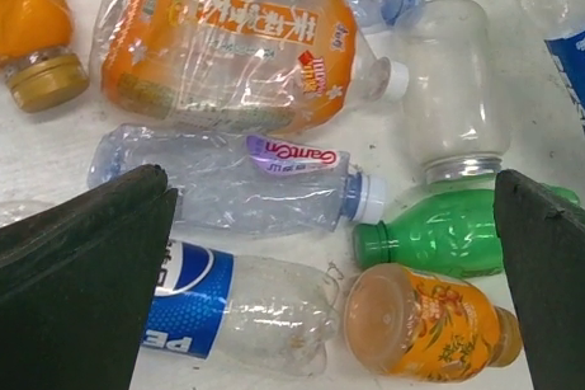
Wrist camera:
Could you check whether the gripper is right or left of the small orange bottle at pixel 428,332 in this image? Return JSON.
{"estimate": "left"}
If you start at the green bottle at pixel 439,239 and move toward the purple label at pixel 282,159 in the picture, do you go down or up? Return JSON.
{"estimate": "up"}
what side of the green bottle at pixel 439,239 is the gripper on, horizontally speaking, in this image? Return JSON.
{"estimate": "left"}
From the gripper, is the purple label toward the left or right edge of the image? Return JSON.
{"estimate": "left"}
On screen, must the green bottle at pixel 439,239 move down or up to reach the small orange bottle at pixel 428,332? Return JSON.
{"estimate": "down"}
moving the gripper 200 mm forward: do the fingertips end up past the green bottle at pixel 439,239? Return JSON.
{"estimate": true}
